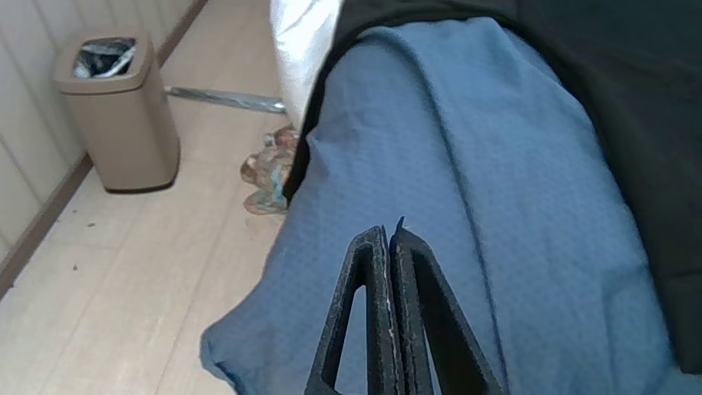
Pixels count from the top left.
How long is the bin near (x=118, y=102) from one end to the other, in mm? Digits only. 368
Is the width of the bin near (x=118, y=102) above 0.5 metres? no
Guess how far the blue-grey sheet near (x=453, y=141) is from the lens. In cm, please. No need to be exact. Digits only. 39
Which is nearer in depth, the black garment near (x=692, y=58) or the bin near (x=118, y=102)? black garment
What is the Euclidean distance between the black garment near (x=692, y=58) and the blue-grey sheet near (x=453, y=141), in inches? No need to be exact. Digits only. 11
